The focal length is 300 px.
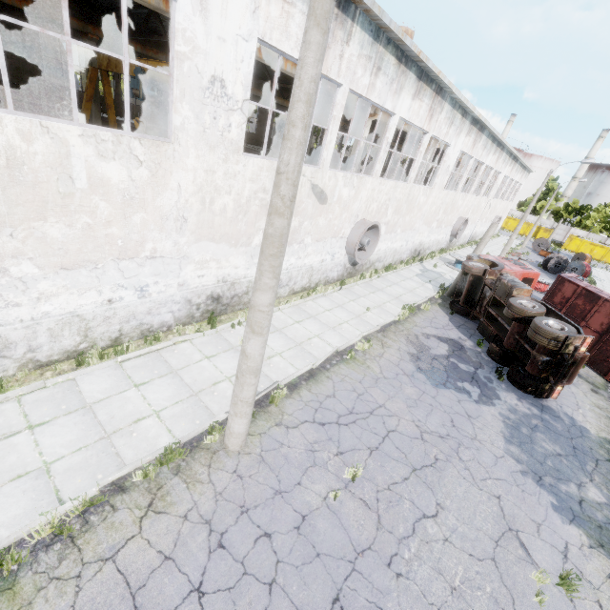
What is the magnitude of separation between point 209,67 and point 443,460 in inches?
434

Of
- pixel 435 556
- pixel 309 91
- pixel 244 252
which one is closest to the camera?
pixel 309 91

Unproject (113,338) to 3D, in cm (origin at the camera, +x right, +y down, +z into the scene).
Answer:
(-524, 93, 837)

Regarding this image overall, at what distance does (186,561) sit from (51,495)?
8.41 feet

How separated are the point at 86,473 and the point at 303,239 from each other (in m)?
9.83

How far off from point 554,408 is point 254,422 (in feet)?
35.8

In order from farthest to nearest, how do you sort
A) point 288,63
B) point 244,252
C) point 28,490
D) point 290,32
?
1. point 288,63
2. point 244,252
3. point 290,32
4. point 28,490

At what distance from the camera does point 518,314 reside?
1183 centimetres

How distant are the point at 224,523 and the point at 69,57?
8662 millimetres

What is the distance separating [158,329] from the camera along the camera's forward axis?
30.6 feet

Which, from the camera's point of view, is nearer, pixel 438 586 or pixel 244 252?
pixel 438 586

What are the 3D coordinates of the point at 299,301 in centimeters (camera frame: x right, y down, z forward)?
(-23, -14, 1324)

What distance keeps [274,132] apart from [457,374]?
40.1m

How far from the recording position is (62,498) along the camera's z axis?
17.0ft

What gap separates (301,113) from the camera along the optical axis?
376cm

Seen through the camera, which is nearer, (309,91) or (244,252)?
(309,91)

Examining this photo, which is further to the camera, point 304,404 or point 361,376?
point 361,376

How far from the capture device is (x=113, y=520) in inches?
201

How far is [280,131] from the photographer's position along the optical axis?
40250 millimetres

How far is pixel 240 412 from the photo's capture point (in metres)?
6.13

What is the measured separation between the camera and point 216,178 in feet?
27.3

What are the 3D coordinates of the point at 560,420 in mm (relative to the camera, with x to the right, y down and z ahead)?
(8810, 3987, 10500)

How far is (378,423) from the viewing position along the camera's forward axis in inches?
330
